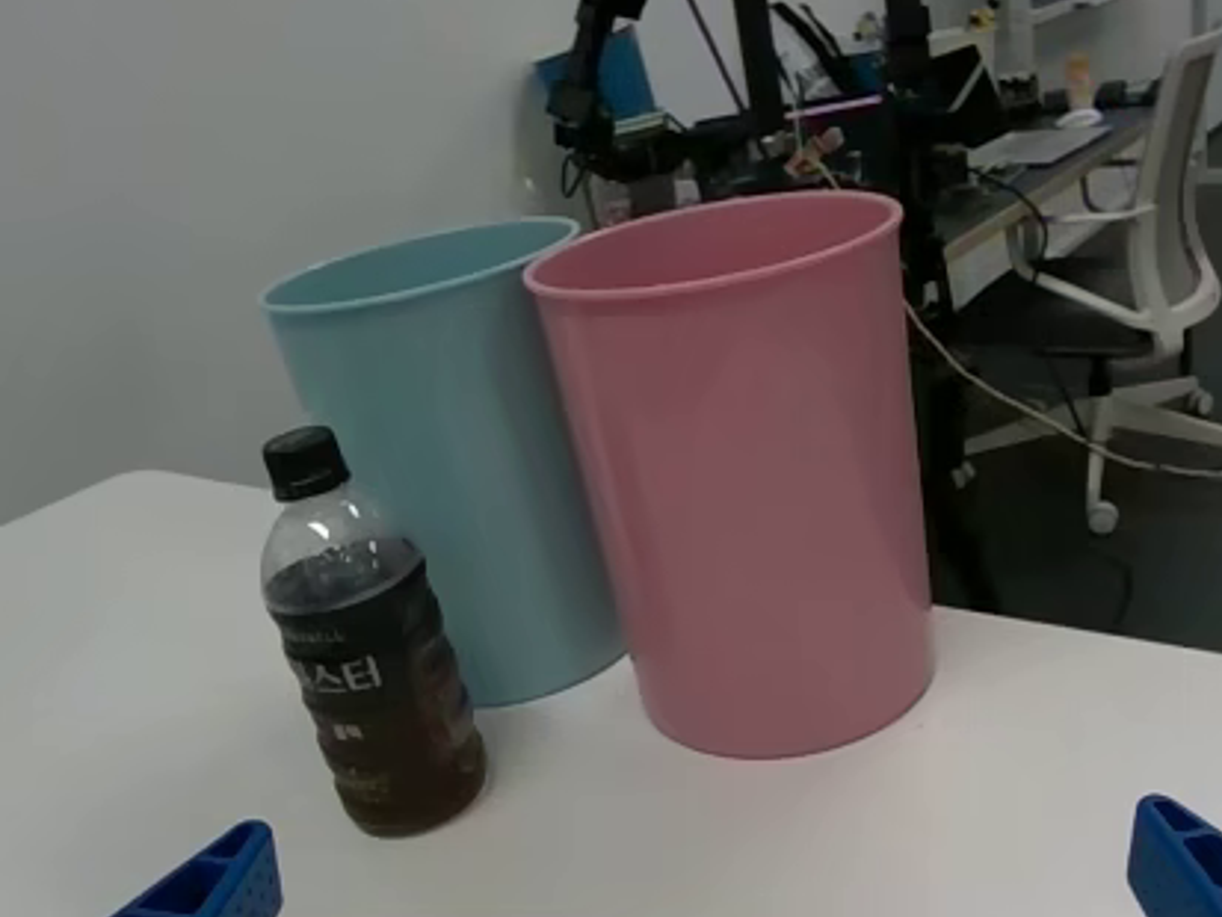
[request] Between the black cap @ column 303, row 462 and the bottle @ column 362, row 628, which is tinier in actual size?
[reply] The black cap
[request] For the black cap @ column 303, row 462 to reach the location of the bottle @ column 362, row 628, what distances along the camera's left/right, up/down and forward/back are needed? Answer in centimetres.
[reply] Right: 2.1 centimeters; down: 6.7 centimeters; forward: 1.1 centimeters
